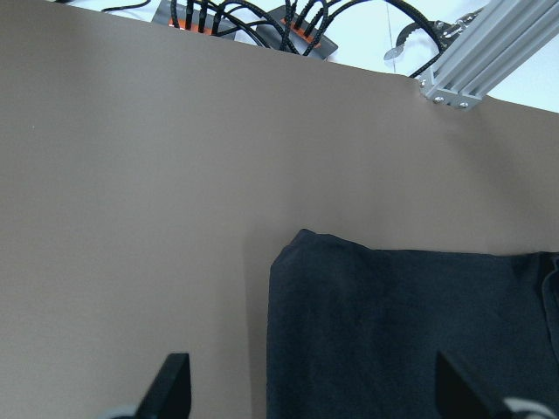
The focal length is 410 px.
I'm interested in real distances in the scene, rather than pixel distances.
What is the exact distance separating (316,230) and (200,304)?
0.13 meters

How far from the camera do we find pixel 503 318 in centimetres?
38.8

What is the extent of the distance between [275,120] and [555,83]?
0.55m

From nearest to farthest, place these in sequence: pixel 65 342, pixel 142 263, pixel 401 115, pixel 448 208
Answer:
pixel 65 342, pixel 142 263, pixel 448 208, pixel 401 115

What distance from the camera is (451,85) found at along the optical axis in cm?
47.6

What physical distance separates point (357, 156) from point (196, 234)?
0.631ft

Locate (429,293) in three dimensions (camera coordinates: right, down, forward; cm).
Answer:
(13.9, 7.7, 37.9)

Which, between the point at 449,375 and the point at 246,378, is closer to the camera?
the point at 449,375

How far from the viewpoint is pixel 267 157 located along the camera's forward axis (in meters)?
0.40

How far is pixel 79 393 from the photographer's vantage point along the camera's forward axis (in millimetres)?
271

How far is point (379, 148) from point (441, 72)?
0.12 meters

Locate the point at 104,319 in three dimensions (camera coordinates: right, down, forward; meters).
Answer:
(-0.128, 0.079, 0.295)

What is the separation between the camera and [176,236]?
1.109ft

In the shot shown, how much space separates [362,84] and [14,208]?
37.3 centimetres

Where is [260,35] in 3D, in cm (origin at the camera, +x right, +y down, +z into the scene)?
(-2.5, -22.5, 51.9)

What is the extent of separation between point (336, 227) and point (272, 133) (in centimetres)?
11.5

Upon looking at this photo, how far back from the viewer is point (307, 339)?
1.065 feet

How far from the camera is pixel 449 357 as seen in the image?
0.13 m

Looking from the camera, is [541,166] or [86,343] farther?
[541,166]

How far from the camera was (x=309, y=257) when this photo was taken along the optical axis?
354mm

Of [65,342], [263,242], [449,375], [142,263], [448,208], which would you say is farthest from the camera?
[448,208]

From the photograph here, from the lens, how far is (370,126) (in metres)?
0.45

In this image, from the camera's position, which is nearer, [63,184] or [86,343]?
[86,343]
